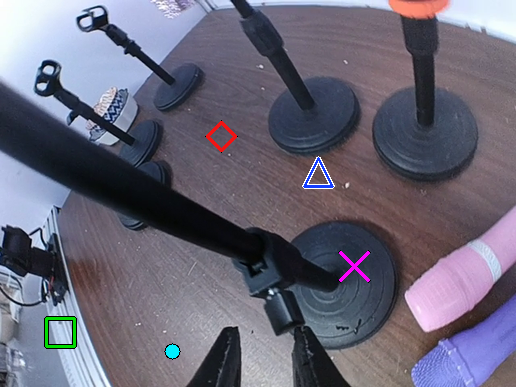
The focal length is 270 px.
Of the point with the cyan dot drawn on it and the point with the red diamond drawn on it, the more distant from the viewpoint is the point with the red diamond drawn on it.
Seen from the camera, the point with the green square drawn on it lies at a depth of 39.6 centimeters.
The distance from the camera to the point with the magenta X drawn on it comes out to 20.6 centimeters.
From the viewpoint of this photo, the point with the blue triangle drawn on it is 27.8 centimeters away.
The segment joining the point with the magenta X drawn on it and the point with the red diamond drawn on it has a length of 25.1 centimeters.
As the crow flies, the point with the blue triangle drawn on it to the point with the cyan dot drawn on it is 26.2 centimeters.
